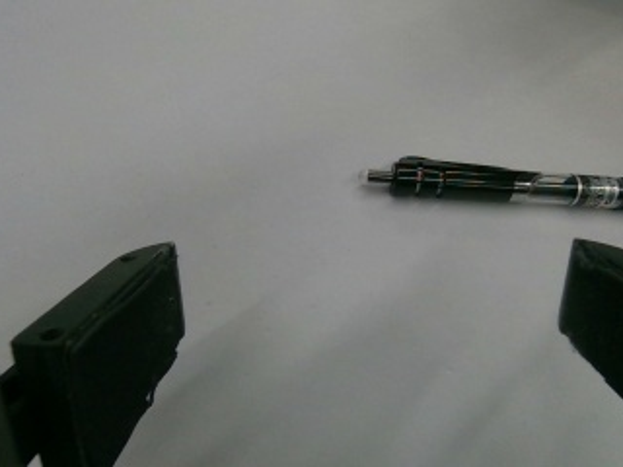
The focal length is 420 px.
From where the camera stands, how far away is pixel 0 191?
146 mm

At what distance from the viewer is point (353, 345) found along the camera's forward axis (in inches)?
4.81

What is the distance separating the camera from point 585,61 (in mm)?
209

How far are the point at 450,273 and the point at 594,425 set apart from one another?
0.186ft

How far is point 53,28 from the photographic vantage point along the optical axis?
0.647 ft

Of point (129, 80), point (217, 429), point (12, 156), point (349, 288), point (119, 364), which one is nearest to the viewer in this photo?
point (119, 364)

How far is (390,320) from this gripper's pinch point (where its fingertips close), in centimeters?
2.5

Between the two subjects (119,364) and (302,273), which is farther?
(302,273)

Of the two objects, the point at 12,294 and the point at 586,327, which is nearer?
the point at 586,327

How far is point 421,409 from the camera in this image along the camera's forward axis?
0.371 feet

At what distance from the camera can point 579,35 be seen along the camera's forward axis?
8.76 inches

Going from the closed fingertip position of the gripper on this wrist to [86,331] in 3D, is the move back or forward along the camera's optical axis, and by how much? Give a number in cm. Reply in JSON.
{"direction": "back", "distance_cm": 5.2}

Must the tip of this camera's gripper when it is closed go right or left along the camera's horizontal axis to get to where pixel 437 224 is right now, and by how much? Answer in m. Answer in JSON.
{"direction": "right", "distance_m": 0.030}

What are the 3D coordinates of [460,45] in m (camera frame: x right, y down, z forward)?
(0.075, -0.095, 0.210)

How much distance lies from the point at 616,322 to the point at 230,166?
126 millimetres

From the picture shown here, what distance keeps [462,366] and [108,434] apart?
93 millimetres

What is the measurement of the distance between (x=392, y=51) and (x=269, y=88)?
66mm

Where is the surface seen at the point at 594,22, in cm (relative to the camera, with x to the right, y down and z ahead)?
(16.1, -12.0, 23.2)

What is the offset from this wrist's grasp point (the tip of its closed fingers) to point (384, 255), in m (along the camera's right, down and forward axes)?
(0.010, 0.000, 0.026)

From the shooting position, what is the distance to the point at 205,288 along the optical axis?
0.426ft

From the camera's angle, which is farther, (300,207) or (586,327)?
(300,207)

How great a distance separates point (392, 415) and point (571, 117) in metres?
0.156

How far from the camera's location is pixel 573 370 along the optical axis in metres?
0.121

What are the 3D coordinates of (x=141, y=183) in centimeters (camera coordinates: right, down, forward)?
(-6.0, -1.7, 15.1)

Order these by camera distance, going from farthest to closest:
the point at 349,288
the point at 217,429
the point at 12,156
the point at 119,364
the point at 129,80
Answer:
the point at 129,80, the point at 12,156, the point at 349,288, the point at 217,429, the point at 119,364

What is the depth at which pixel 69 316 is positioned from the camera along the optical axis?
0.064 meters
